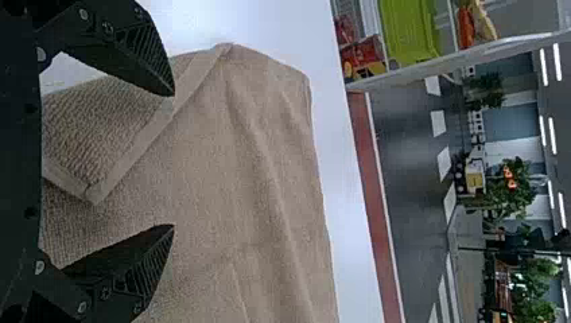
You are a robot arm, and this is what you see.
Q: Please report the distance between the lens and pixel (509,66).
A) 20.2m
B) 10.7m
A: B
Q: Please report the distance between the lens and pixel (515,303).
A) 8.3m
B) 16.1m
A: A
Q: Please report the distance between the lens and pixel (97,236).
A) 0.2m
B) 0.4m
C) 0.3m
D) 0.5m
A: A
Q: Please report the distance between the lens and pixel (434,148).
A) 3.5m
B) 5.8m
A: B
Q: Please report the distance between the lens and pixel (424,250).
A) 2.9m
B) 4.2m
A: B
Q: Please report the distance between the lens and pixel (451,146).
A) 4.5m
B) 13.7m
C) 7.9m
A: C
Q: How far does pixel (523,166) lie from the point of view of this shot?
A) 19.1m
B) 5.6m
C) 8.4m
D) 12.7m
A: C
